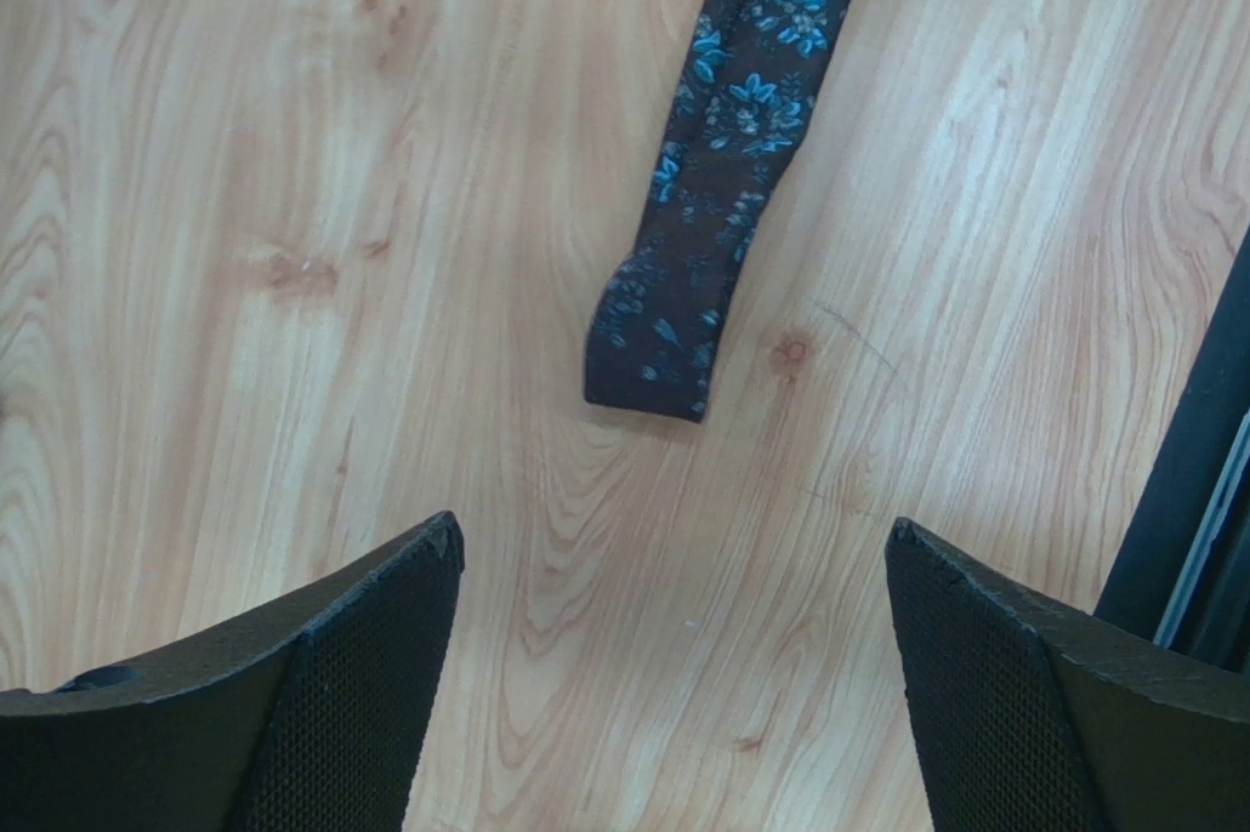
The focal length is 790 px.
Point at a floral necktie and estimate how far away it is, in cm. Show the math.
Location: (756, 63)
Endpoints: (653, 177), (759, 215)
Size in the image = sqrt((759 - 653)**2 + (215 - 177)**2) = 113 px
Physical size ~ 3.5 cm
Depth = focal length * physical size / size in the image = 790 * 3.5 / 113 = 24.5 cm
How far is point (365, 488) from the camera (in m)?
0.273
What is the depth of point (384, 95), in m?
0.257
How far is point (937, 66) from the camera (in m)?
0.235
